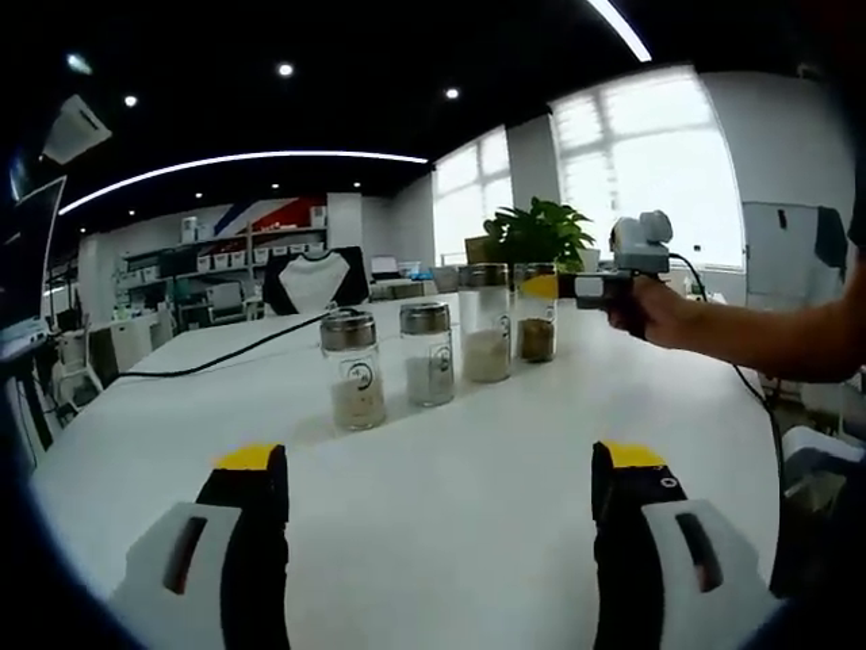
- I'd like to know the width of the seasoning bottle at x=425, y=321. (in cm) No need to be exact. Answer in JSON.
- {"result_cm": 4}
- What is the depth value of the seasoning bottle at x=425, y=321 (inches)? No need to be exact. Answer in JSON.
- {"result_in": 9}
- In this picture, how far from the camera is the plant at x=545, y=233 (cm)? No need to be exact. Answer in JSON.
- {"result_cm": 86}
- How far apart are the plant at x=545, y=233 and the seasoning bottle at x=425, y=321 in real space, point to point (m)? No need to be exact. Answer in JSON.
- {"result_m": 0.77}
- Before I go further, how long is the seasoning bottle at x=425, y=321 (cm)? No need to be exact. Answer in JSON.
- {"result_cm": 9}
